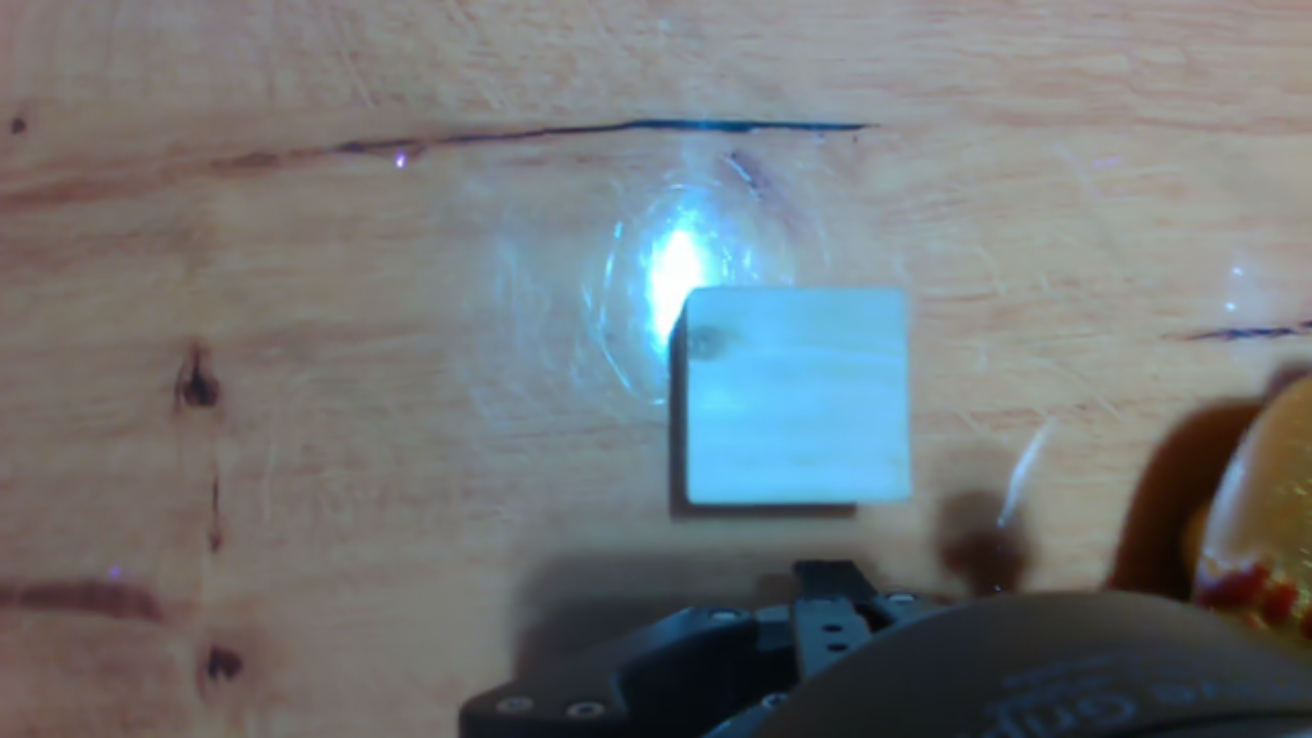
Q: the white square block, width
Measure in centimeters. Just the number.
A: 5.0
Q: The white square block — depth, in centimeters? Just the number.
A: 21.0
